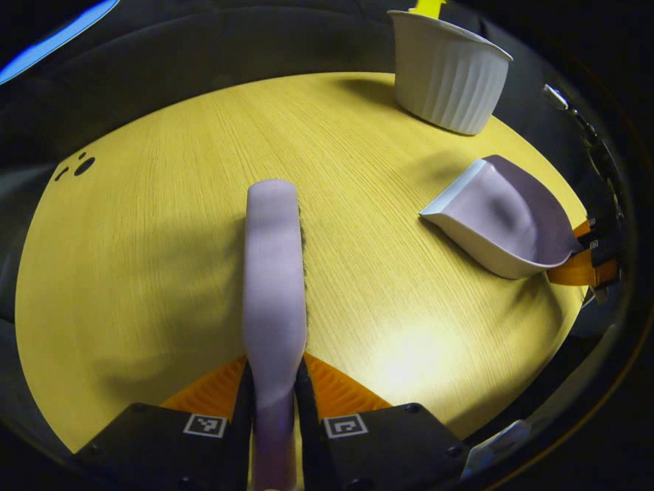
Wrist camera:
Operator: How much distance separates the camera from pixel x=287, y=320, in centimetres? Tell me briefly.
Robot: About 10.8 centimeters.
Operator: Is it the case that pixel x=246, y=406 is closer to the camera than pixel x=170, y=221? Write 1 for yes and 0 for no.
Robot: 1
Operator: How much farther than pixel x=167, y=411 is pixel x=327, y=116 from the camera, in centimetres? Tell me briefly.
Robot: I'd say 22.4 centimeters.
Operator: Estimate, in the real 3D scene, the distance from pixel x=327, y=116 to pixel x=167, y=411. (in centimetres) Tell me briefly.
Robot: Best guess: 35.7 centimeters.
